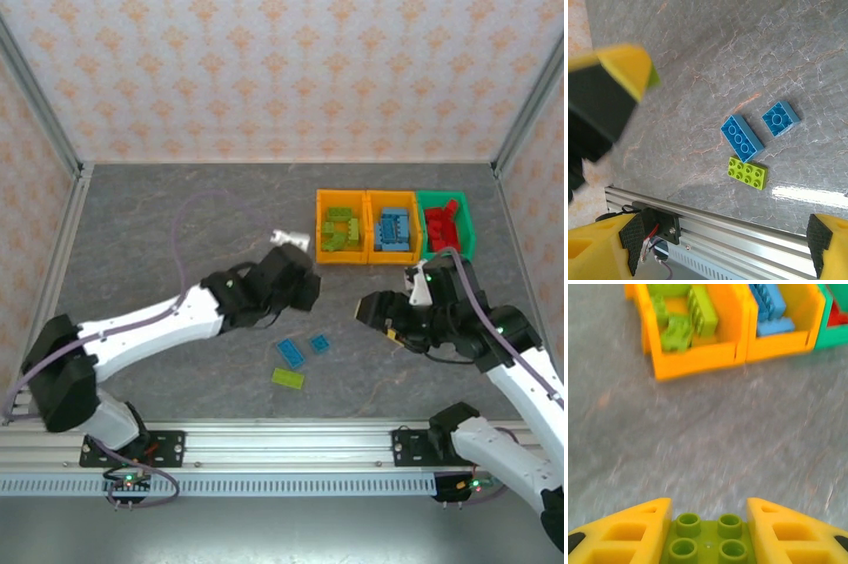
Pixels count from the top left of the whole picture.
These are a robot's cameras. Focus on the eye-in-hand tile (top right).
sideways offset the small lime brick seen at (747, 173) vs gripper
(in mm) Format: JSON Positive means right.

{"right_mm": 34}

If the hand keeps moving straight where it points, how far until the fingertips are level with the square blue brick seen at (780, 118), in mm? Format: JSON

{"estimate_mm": 195}

Figure out the distance from the fingertips to the long blue brick seen at (741, 138). (in mm) Format: JSON

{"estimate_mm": 227}

how far do I still have to push forward to be even with the small lime brick seen at (747, 173)
(in mm) Format: JSON

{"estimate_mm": 208}

Must the jaws be moved left so they line up with the square blue brick seen at (780, 118)? Format: JSON

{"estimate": false}

